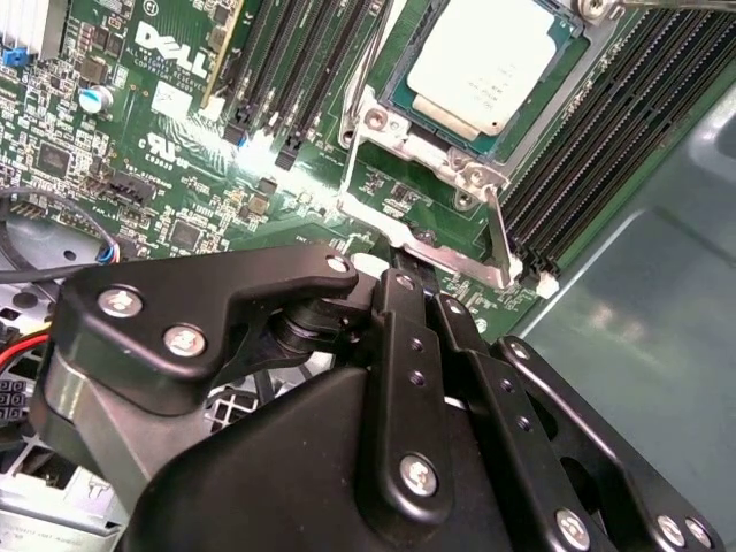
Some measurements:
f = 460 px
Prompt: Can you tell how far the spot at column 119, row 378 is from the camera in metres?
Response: The spot at column 119, row 378 appears at a camera distance of 0.067 meters.

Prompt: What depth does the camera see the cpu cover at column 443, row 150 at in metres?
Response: Relative to the camera, the cpu cover at column 443, row 150 sits at a depth of 0.181 meters.

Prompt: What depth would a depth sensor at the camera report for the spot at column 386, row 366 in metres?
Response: The camera sees the spot at column 386, row 366 at a depth of 0.085 meters.

